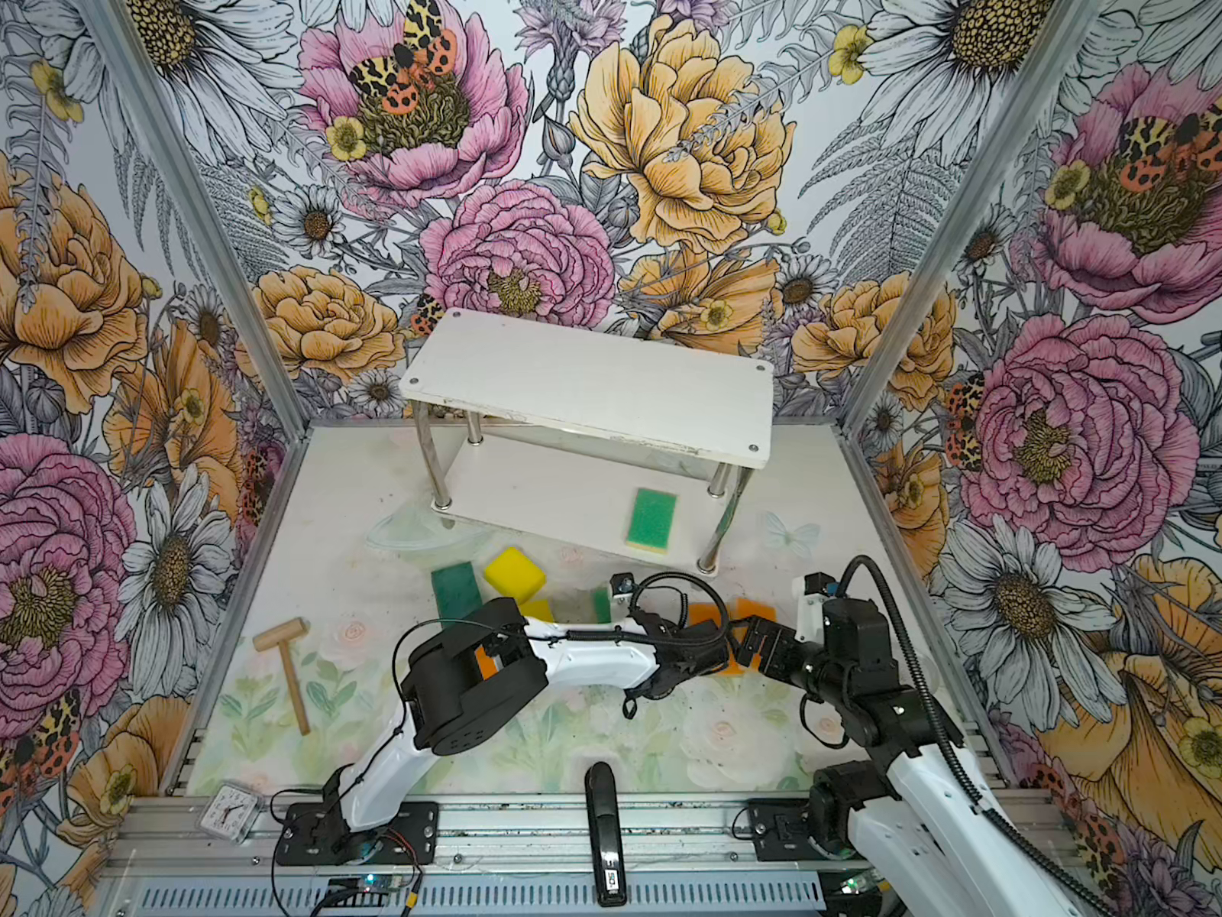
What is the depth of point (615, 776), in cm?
79.4
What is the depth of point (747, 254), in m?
1.004
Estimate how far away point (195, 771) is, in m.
0.803
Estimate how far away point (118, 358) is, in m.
0.763
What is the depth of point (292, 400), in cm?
121.5
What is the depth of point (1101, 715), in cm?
71.4
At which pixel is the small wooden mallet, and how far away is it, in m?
(266, 637), 0.914 m
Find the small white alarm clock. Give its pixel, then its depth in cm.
(231, 811), 75.4 cm
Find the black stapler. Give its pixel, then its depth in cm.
(600, 781), 76.4 cm
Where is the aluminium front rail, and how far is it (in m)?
(334, 860), 0.663 m
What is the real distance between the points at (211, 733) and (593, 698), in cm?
55.9
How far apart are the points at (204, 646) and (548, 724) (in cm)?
57.9
